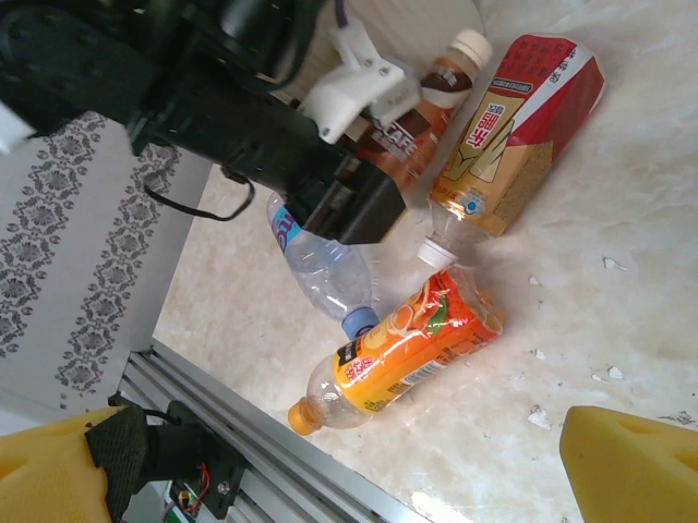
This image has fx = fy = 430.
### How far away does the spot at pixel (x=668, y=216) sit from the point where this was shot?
Approx. 27 cm

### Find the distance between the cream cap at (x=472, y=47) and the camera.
Approx. 38 cm

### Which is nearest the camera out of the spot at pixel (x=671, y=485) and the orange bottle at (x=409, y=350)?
The spot at pixel (x=671, y=485)

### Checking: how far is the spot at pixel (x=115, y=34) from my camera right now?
Approx. 19 cm

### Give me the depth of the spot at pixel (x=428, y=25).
Approx. 35 cm

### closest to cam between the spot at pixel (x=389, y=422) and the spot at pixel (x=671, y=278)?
The spot at pixel (x=671, y=278)

